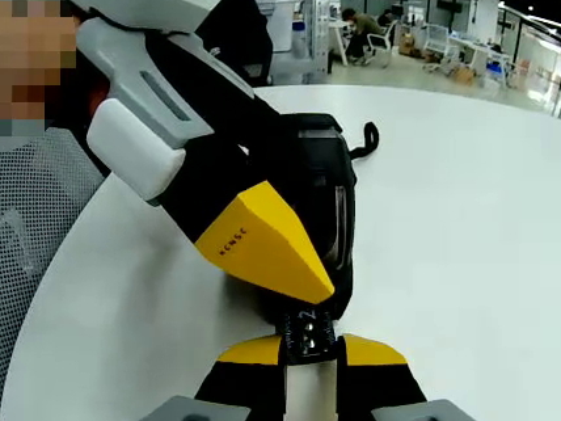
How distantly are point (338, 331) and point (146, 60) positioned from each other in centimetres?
14.6

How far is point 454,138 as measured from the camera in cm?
28.6

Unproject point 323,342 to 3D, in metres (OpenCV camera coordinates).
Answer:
(0.017, 0.056, 0.107)

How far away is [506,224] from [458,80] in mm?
4150

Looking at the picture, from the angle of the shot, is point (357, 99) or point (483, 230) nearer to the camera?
point (483, 230)

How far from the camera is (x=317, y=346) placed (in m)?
0.106

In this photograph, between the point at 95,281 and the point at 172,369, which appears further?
the point at 95,281

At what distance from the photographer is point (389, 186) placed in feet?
0.703

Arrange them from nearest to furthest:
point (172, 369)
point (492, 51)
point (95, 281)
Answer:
point (172, 369)
point (95, 281)
point (492, 51)

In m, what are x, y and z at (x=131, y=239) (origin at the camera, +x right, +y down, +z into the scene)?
(-0.110, 0.022, 0.183)

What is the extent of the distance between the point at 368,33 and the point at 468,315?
3.824m

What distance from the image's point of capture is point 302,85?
0.444 metres

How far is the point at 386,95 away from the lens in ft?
1.342

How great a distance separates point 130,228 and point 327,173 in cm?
16.5

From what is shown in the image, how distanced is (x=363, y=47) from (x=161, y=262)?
149.99 inches

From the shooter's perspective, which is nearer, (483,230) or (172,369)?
(172,369)

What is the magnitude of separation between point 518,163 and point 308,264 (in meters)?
0.331

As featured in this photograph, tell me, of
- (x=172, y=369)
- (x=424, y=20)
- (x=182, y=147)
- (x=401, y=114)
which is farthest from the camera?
(x=424, y=20)

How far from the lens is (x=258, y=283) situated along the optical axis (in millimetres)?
89

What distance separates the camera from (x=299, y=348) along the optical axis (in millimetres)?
106

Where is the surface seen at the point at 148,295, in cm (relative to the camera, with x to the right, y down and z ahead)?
(-7.9, 5.0, 14.7)

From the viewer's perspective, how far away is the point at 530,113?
0.422 m

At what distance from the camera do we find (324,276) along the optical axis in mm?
92
